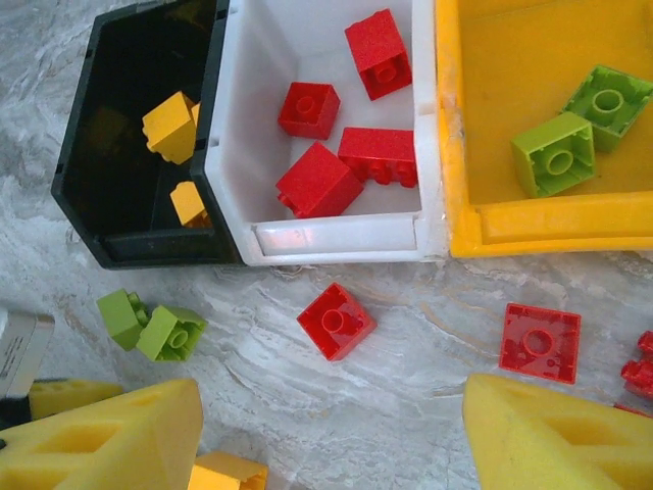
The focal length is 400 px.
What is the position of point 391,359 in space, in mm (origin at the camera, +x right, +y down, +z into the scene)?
(36, 66, 229)

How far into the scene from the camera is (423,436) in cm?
21.3

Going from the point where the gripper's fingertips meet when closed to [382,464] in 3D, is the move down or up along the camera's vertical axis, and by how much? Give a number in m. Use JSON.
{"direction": "down", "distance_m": 0.084}

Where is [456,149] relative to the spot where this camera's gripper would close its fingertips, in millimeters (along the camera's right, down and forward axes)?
(53, -76, 75)

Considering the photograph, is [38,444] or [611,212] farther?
[611,212]

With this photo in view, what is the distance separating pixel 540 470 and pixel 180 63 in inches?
13.86

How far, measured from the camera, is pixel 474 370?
0.698 ft

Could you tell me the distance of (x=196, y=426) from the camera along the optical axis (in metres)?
0.091

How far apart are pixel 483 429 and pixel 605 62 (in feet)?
0.784

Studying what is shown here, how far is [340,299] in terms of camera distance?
9.09 inches

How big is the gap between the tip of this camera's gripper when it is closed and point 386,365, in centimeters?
14.4

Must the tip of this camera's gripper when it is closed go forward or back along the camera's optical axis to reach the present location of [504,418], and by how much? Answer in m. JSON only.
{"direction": "back", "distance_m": 0.020}

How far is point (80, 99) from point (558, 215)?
0.989 ft

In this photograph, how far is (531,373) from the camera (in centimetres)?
18.2

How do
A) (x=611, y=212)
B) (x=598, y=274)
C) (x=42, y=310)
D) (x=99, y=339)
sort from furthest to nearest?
(x=42, y=310) → (x=99, y=339) → (x=598, y=274) → (x=611, y=212)

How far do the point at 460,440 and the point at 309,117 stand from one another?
214 millimetres

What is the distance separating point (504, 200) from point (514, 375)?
0.095m

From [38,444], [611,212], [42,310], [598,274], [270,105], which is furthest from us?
[42,310]

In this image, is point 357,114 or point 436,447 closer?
point 436,447

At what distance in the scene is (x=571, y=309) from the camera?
204 mm

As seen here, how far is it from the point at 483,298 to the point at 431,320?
3.1cm

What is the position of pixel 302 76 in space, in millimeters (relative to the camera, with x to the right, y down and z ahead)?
(-19, -129, 302)

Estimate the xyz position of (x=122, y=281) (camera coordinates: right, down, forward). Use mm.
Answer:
(-165, 29, 318)

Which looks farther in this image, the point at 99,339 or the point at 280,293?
the point at 99,339

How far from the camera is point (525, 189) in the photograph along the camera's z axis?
8.50 inches

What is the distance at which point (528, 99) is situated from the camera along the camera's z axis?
237mm

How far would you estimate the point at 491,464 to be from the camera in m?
0.080
